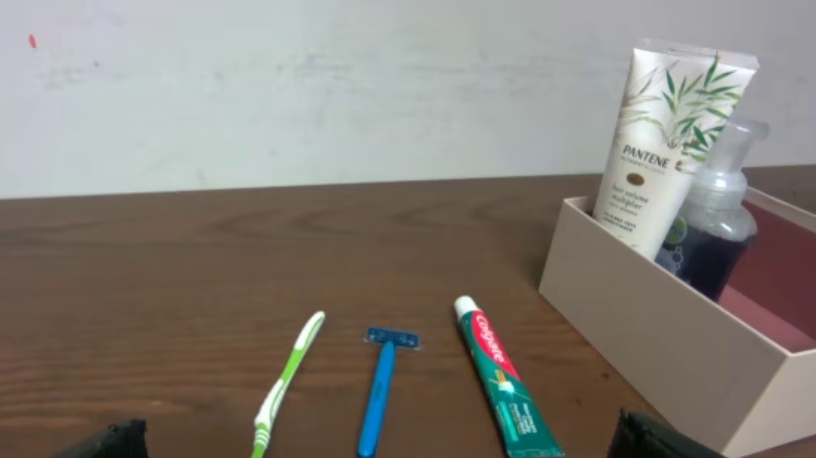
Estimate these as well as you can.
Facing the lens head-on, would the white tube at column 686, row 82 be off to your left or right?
Left
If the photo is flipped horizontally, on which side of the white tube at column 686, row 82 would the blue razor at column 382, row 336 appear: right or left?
Right
